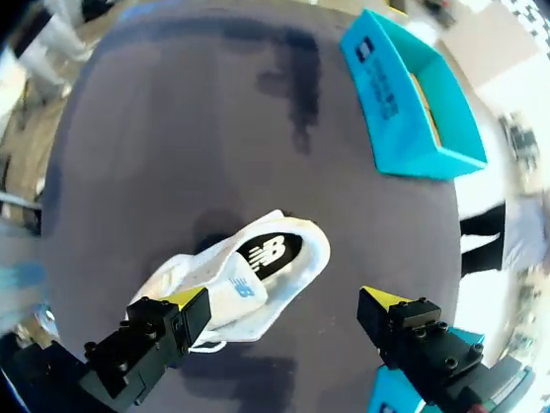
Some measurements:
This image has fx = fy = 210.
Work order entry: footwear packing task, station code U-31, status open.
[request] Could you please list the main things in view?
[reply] White shoe, blue boxes, dark tabletop, gripper jaws
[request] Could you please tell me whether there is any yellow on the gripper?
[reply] Yes, there is yellow on the gripper's jaws.
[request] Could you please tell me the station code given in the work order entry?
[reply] The station code is U-31.
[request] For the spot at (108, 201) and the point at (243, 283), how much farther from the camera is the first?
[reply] 5.2 cm
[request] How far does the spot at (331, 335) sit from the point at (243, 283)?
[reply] 21.2 cm
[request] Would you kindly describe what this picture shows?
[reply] A wide-angle view shows black gripper jaws with yellow parts over a dark surface, near a white shoe and bright blue boxes.
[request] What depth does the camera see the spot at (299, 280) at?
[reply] 20.9 cm
